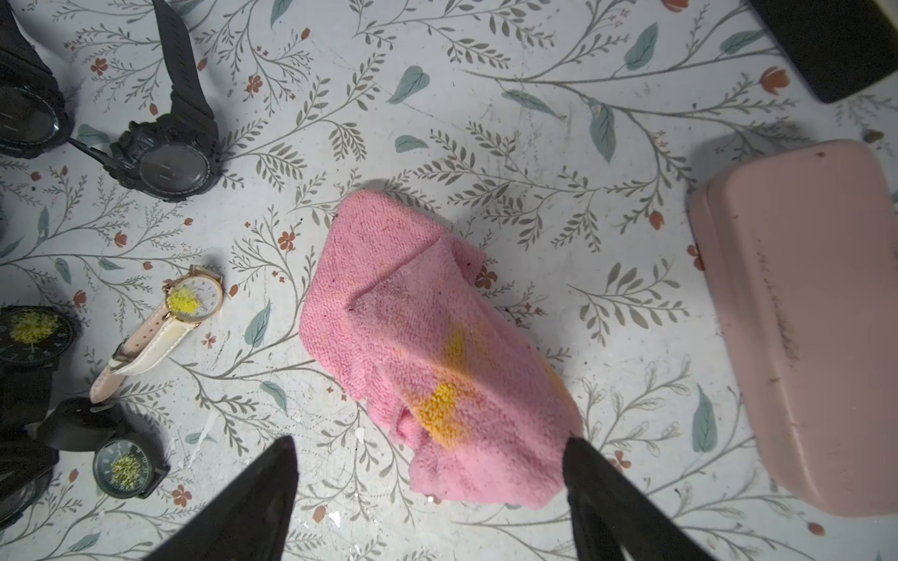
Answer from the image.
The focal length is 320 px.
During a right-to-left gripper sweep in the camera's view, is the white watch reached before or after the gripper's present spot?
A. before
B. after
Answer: B. after
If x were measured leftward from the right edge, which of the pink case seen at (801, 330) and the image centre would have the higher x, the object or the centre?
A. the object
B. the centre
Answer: B. the centre
